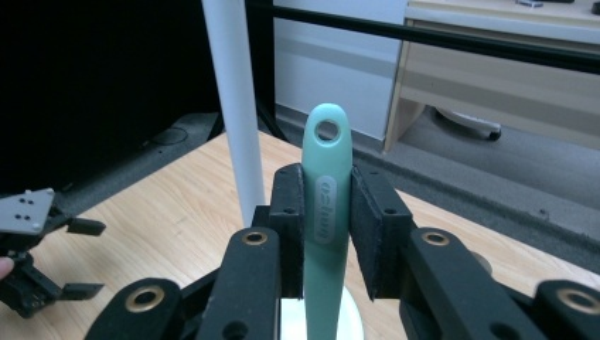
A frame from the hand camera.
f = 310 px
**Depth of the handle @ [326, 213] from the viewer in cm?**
About 10.7cm.

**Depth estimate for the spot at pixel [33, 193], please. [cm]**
About 32.6cm.

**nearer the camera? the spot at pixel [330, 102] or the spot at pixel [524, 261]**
The spot at pixel [524, 261].

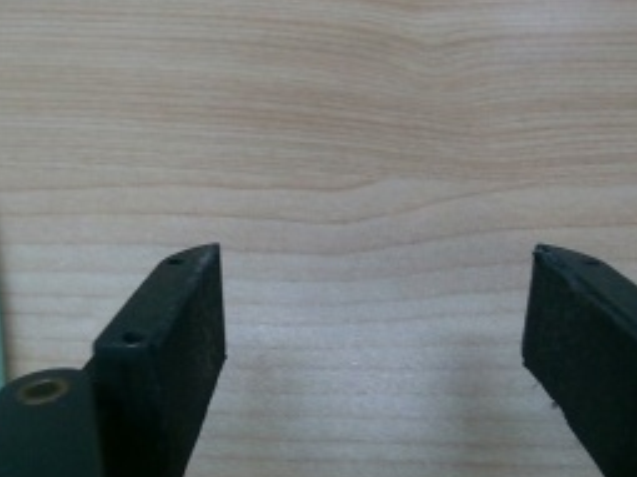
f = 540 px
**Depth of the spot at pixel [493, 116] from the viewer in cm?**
About 15.6cm.

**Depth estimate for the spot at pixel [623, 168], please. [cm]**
About 14.8cm.

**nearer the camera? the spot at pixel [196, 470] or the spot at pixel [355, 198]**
The spot at pixel [196, 470].

